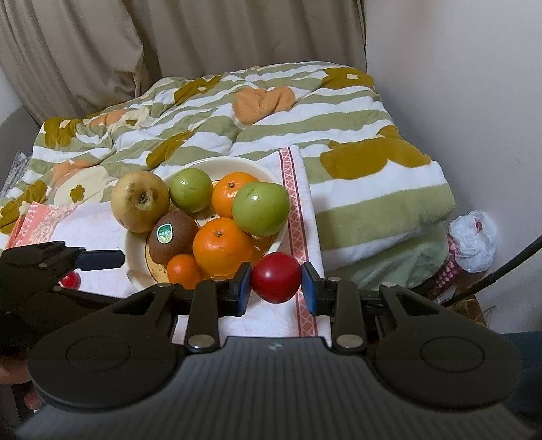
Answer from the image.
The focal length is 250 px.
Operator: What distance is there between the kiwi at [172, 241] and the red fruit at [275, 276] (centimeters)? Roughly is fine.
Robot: 15 centimeters.
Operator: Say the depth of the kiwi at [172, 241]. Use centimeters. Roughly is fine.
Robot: 24 centimeters.
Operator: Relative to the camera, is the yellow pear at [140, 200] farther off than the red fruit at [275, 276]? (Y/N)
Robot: Y.
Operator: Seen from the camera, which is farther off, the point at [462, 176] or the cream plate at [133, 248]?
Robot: The point at [462, 176].
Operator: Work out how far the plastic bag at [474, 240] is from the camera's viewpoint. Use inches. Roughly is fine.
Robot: 19 inches.
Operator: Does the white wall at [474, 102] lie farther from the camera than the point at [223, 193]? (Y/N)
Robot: Y.
